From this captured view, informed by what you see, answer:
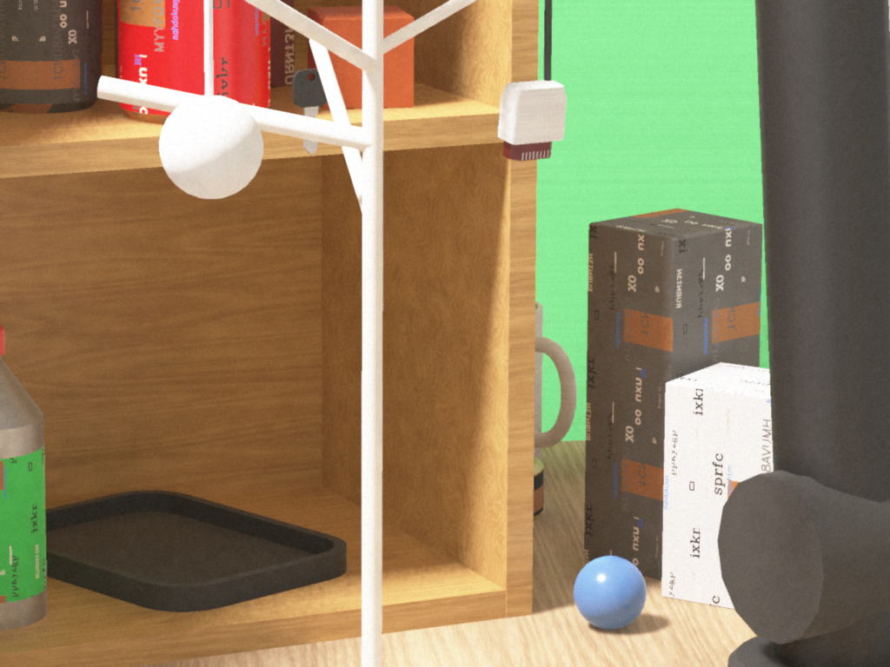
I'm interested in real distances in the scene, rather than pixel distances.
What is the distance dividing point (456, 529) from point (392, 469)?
0.088 meters

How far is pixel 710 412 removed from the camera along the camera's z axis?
2093mm

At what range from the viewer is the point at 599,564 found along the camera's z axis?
205.8cm

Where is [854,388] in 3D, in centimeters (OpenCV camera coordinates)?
(20.0, 2.7, 185.0)

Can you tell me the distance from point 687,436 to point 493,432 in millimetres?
110

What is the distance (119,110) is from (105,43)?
6.84 inches

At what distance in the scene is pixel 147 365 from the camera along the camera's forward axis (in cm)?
224.3

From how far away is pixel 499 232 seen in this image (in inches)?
80.93

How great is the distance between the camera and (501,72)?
2.036 m

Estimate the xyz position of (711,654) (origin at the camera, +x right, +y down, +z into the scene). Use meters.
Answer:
(0.142, 0.171, 2.025)

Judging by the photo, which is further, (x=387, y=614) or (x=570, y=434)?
(x=570, y=434)

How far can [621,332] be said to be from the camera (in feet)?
7.084

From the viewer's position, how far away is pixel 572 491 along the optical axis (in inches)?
92.93

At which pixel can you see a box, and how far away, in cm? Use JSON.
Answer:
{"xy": [651, 338], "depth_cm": 214.3}

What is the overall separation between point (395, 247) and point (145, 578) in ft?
0.852

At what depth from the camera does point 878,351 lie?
185.3 cm

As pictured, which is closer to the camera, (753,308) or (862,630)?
(862,630)

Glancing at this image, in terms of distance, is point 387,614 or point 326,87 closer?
point 326,87
